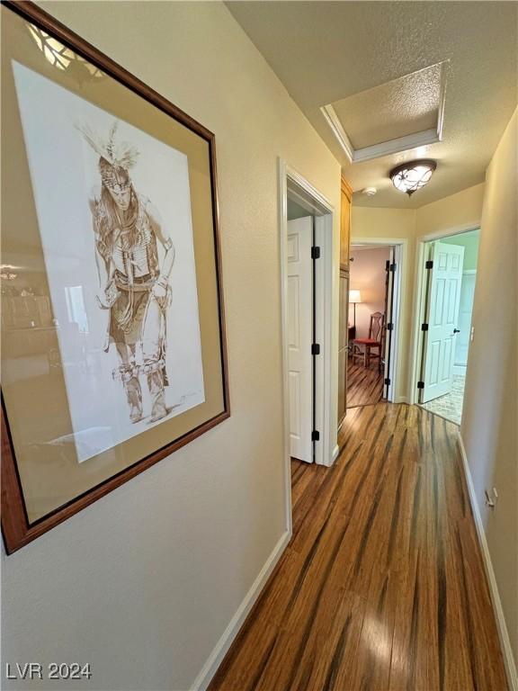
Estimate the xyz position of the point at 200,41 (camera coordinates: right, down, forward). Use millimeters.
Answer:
(-189, -975, 905)

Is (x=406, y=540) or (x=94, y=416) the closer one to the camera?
(x=94, y=416)

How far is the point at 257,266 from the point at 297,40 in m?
0.91

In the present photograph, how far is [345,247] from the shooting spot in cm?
268

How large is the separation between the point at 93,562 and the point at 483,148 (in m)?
3.17

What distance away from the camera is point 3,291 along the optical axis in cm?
50

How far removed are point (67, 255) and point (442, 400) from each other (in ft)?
15.0

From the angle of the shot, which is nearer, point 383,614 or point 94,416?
point 94,416

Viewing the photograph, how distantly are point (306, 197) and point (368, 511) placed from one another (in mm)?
2180

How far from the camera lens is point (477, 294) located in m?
2.52

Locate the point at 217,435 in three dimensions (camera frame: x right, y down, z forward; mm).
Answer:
(-161, 344, 1083)

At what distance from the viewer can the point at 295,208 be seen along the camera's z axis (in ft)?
7.21

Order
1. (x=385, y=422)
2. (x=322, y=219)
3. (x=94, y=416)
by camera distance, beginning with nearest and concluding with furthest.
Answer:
(x=94, y=416) → (x=322, y=219) → (x=385, y=422)

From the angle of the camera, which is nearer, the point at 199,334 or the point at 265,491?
the point at 199,334

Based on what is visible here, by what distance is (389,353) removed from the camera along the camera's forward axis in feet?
12.8

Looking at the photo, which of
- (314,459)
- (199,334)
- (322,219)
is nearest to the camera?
(199,334)

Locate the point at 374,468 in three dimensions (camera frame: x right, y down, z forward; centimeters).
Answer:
(102, 109, 250)

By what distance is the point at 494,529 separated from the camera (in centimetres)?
149

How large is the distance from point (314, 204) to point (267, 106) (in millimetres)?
750

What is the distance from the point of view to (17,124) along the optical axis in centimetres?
50

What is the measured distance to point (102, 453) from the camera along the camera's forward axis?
68 centimetres

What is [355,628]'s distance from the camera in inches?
50.9

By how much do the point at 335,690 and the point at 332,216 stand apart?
8.43 feet
